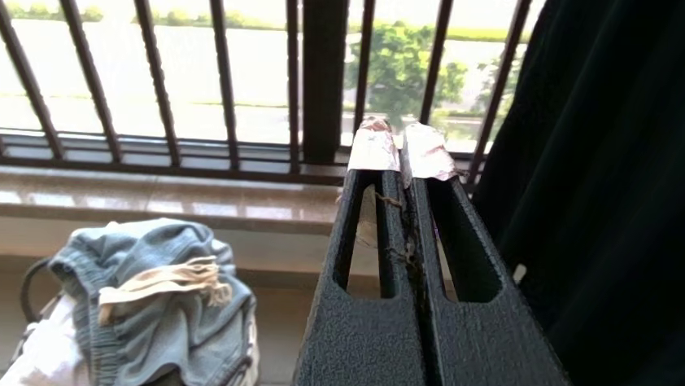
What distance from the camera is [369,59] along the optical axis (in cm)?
108.1

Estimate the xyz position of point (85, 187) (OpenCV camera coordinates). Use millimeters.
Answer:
(-632, -15, 1313)

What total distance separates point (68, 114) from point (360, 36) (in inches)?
29.55

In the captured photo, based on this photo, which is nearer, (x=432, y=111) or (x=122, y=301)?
(x=122, y=301)

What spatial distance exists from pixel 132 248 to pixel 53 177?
66.0 cm

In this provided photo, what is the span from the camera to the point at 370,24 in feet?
3.29

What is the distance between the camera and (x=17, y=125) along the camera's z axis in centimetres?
130.9

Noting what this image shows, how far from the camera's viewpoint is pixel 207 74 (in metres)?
1.17

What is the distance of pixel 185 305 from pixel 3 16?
30.28 inches

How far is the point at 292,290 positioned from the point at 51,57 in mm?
773

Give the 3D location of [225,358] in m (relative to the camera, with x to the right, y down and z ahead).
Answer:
(-0.165, 0.234, 0.768)

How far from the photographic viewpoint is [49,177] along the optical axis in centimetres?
133.2

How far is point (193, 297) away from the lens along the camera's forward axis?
777 millimetres

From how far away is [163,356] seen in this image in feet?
2.42

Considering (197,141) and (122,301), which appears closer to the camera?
(122,301)

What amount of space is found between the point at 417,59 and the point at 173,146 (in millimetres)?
623

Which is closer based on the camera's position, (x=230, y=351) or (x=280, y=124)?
(x=230, y=351)

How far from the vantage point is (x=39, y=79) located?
1.20 m

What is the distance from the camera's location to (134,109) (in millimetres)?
1260

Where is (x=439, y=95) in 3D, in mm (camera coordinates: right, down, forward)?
(219, -218, 1161)

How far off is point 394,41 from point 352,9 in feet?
0.35
